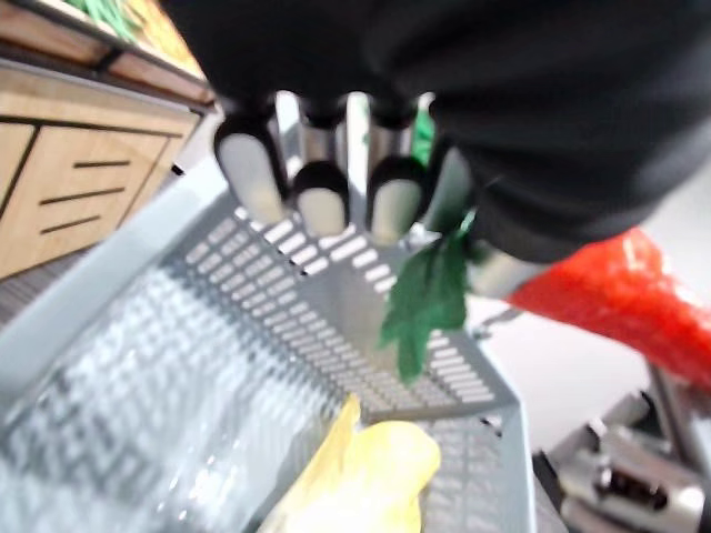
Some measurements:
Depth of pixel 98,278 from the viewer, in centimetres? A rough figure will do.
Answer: The depth is 12 cm.
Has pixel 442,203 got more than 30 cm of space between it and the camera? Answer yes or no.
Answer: No
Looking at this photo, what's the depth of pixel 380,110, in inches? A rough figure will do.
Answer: Around 4 in.
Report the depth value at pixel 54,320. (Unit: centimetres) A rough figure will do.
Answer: Somewhere near 11 cm.
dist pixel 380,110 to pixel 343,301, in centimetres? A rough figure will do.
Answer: Looks like 19 cm.
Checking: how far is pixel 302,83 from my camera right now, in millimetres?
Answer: It's 71 mm away.
